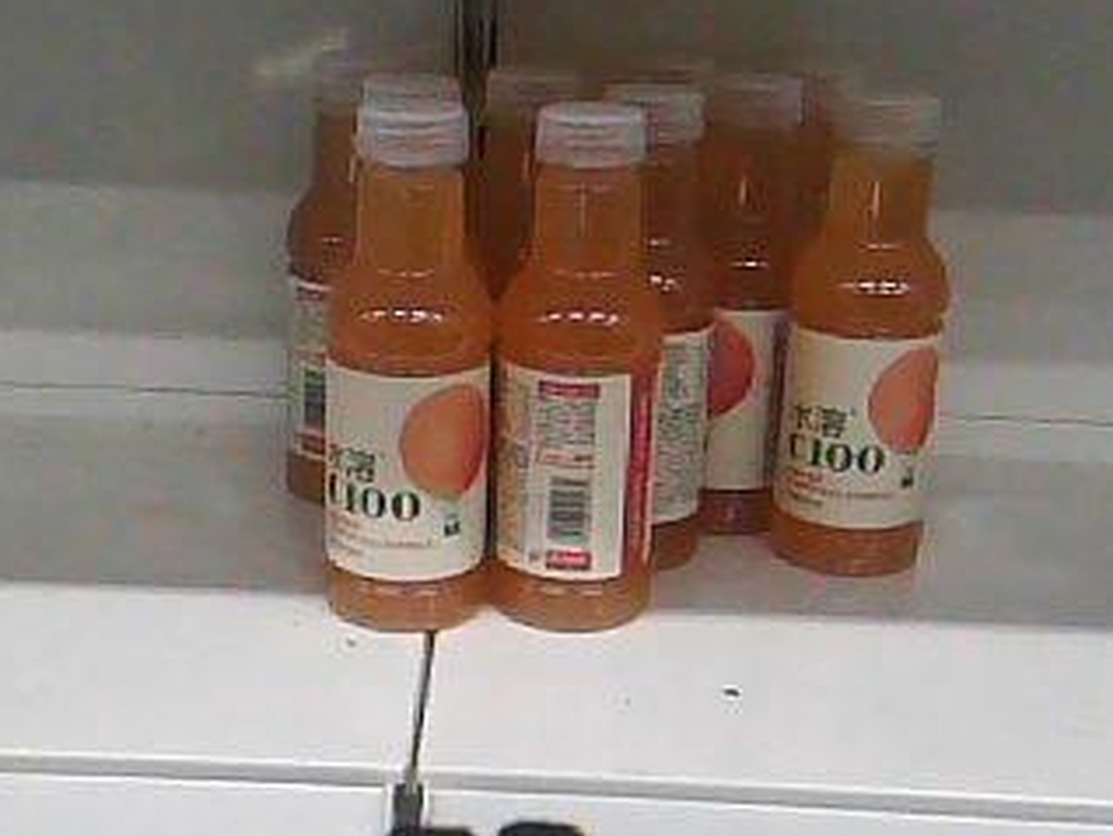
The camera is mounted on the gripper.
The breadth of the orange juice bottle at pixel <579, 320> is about 59 mm.
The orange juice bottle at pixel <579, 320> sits 626 mm from the camera.
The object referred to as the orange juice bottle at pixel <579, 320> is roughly 195 mm long.
